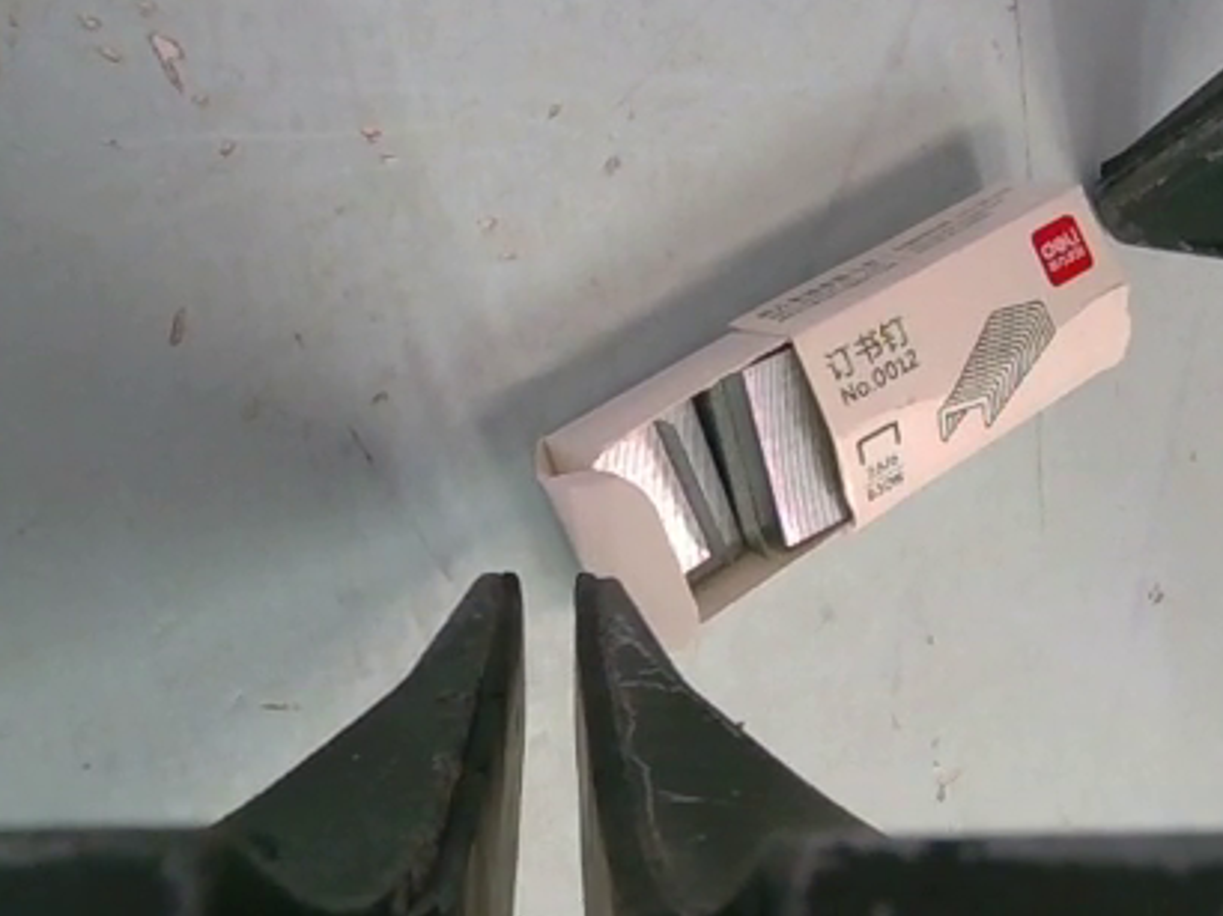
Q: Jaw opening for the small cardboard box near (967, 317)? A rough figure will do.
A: ~3 centimeters.
